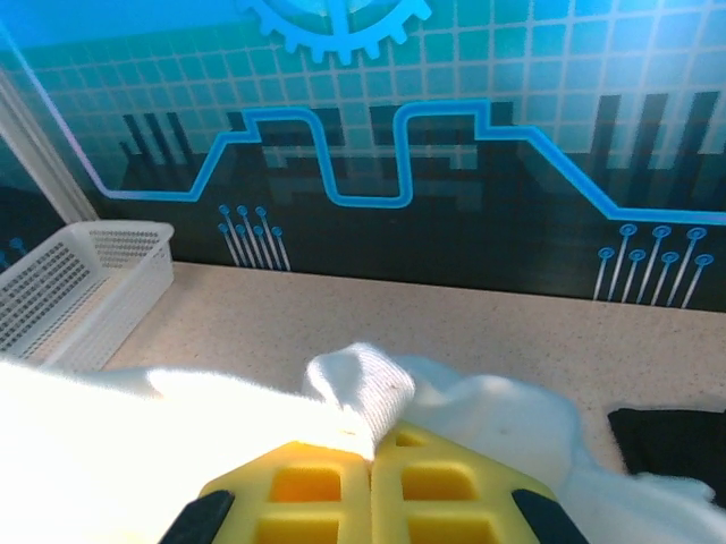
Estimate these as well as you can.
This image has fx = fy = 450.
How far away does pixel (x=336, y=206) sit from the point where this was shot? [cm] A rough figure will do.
68
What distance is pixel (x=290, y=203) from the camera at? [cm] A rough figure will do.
70
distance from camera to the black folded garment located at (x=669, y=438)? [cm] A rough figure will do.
43
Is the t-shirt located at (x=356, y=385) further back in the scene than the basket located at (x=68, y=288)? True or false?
False.
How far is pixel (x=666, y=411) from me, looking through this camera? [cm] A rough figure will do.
47
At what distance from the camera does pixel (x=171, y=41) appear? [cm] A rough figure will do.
58
